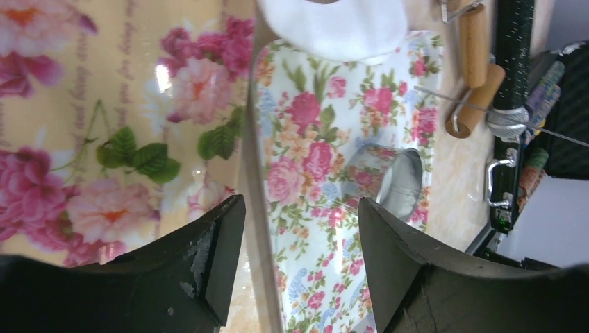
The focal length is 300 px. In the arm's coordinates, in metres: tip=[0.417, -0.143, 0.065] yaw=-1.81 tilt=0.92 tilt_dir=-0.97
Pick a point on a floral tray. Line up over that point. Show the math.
Floral tray: at (334, 107)
Going straight down, the gripper lands at: (246, 183)
Gap right in the picture ≈ 0.072 m
Gap up in the picture ≈ 0.045 m
Picture right, in the arm's axes = (cos(yaw), sin(yaw)) = (cos(-1.81), sin(-1.81)) = (-0.237, -0.972)
Picture up, in the arm's axes = (-sin(yaw), cos(yaw)) = (0.972, -0.237)
Move = gap right × picture right + gap up × picture up = 0.072 × (-0.237, -0.972) + 0.045 × (0.972, -0.237) = (0.027, -0.081) m
Target = tip + move = (0.417, -0.143) + (0.027, -0.081) = (0.444, -0.224) m
Distance to move = √(0.027² + (-0.081)²) = 0.085 m
Lined up before moving (within 0.02 m)? 0.085 ≥ 0.02, so no
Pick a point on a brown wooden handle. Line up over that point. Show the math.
Brown wooden handle: at (475, 45)
Going straight down, the gripper lands at: (246, 183)
Gap right in the picture ≈ 0.259 m
Gap up in the picture ≈ 0.104 m
Picture right, in the arm's axes = (cos(yaw), sin(yaw)) = (cos(-1.81), sin(-1.81)) = (-0.237, -0.972)
Picture up, in the arm's axes = (-sin(yaw), cos(yaw)) = (0.972, -0.237)
Move = gap right × picture right + gap up × picture up = 0.259 × (-0.237, -0.972) + 0.104 × (0.972, -0.237) = (0.040, -0.276) m
Target = tip + move = (0.417, -0.143) + (0.040, -0.276) = (0.457, -0.419) m
Distance to move = √(0.040² + (-0.276)²) = 0.279 m
Lined up before moving (within 0.02 m)? 0.279 ≥ 0.02, so no
